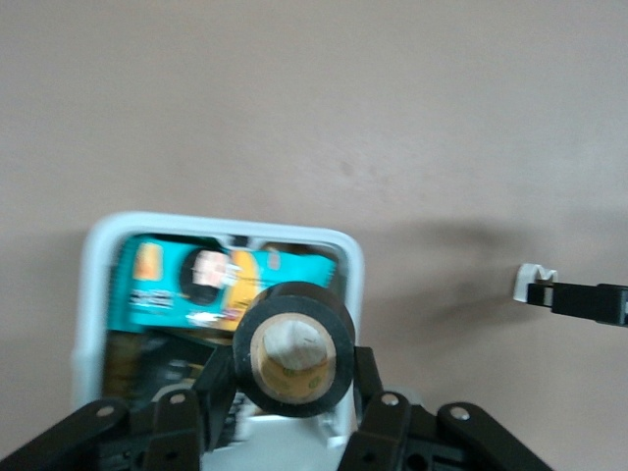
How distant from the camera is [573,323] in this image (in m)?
0.472

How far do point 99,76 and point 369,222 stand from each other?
0.249 m

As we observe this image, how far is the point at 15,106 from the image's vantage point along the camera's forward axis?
0.855 feet

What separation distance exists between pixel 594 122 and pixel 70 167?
56.7 cm

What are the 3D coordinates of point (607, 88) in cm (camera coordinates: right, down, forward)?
(36.6, -19.0, 47.5)

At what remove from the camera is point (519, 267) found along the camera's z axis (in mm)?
434

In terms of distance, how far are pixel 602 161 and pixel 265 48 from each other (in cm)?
44.1

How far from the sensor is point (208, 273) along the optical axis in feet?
0.691

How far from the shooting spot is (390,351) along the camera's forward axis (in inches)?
14.87

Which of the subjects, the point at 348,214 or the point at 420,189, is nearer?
the point at 348,214

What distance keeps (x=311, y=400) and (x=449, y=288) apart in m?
0.286

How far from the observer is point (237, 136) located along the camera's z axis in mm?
315

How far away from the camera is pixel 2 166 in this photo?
0.260m

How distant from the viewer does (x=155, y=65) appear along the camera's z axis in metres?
0.290

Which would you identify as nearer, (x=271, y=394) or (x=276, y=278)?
(x=271, y=394)

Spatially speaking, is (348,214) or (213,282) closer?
(213,282)

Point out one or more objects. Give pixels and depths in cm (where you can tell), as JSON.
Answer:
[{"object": "bin", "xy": [93, 285], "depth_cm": 19.2}, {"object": "black ring", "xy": [293, 349]}]

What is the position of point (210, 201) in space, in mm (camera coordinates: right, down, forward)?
(-87, -31, 309)
